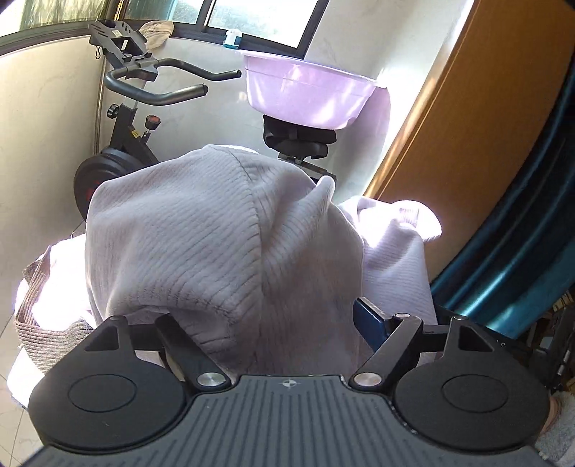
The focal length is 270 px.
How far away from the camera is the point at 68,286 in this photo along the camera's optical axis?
0.286 meters

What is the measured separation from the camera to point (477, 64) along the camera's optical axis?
1.069 ft

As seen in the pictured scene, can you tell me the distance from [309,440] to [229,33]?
1.193 meters

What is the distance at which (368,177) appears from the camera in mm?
612

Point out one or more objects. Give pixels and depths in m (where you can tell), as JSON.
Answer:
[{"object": "exercise bike", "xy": [126, 108], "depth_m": 0.689}, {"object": "lilac plastic basin", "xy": [306, 97], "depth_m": 0.593}, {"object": "ribbed lilac-grey knit garment", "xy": [216, 230]}, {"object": "woven basket", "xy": [40, 323]}]

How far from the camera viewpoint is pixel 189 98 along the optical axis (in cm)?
51.6

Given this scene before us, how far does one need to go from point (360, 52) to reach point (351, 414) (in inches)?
43.78

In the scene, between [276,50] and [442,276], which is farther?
[276,50]

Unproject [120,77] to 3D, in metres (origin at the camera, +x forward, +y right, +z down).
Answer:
(0.543, -0.447, -0.430)

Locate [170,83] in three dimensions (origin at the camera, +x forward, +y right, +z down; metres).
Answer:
(0.923, -0.475, -0.629)

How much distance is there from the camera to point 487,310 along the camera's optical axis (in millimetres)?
527

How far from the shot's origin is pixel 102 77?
0.838 metres

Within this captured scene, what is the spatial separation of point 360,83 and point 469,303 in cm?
62.3

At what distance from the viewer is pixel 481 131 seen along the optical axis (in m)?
0.402

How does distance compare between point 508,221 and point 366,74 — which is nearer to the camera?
point 508,221

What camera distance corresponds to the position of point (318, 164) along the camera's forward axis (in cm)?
86.7

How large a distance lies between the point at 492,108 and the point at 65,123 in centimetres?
136.9

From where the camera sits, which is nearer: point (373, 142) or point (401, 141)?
point (401, 141)
